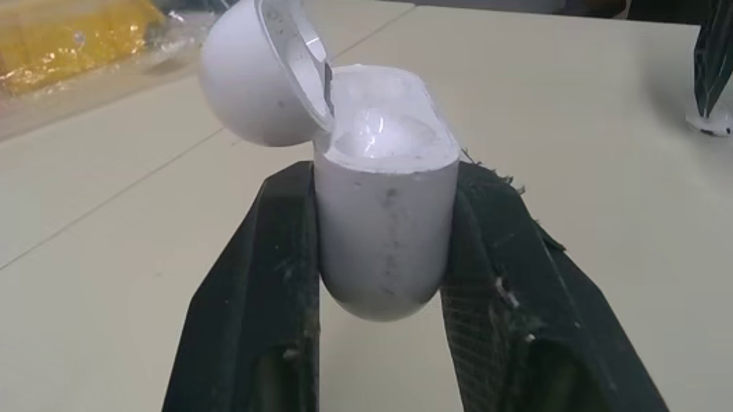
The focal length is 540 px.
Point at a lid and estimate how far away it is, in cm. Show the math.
Position in the image: (264, 54)
Endpoints: (232, 7), (301, 144)
Size in the image = sqrt((301 - 232)^2 + (144 - 7)^2) = 153 px
Actual size: about 2.2 cm
Distance = focal length * actual size / size in the image = 540 * 2.2 / 153 = 7.8 cm
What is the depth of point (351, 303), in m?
0.081
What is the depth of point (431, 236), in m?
0.076
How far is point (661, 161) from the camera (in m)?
0.310
